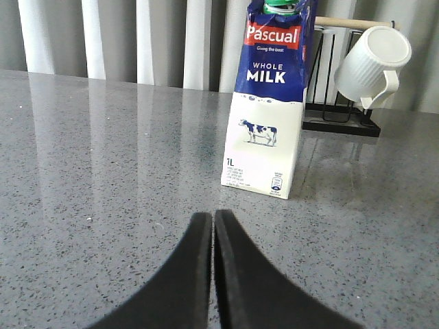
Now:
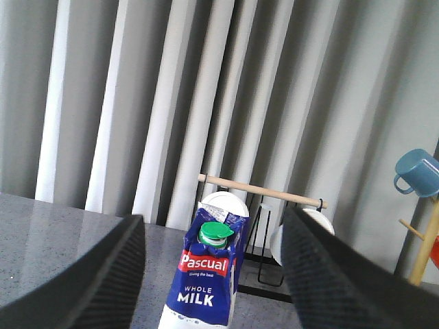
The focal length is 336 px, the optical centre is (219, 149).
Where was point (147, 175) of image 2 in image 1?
[193, 37]
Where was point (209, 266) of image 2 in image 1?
[278, 39]
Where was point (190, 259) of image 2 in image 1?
[256, 30]
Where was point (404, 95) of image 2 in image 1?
out of view
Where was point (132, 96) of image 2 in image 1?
out of view
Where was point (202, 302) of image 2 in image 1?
[273, 80]
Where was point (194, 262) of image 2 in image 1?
[261, 34]
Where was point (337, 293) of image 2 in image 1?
on the gripper
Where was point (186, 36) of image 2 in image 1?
out of view
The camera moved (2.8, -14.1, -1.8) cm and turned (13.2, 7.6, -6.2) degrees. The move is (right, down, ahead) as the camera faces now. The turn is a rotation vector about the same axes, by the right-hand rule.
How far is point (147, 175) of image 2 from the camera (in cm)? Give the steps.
In image 1: (193, 37)
Lens distortion: small
Corrected for the turn = (193, 37) rotated by (-13.2, -7.6, 6.2) degrees = (158, 113)
Disparity in y = 113 - 175 = -62 px
Pixels from centre = 113 - 149 = -36 px
Depth = (focal length * move down - pixels from centre * move ahead) / disparity = (336 * (-14.1) - (-36) * (-1.8)) / (-62) = (-4737.6 - 64.8) / (-62) = -4802.4 / (-62) = 77.5 cm
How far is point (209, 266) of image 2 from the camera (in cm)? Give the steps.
In image 1: (278, 39)
Lens distortion: small
Corrected for the turn = (278, 39) rotated by (-13.2, -7.6, 6.2) degrees = (238, 125)
Disparity in y = 125 - 266 = -141 px
Pixels from centre = 125 - 149 = -24 px
Depth = (focal length * move down - pixels from centre * move ahead) / disparity = (336 * (-14.1) - (-24) * (-1.8)) / (-141) = (-4737.6 - 43.2) / (-141) = -4780.8 / (-141) = 33.9 cm
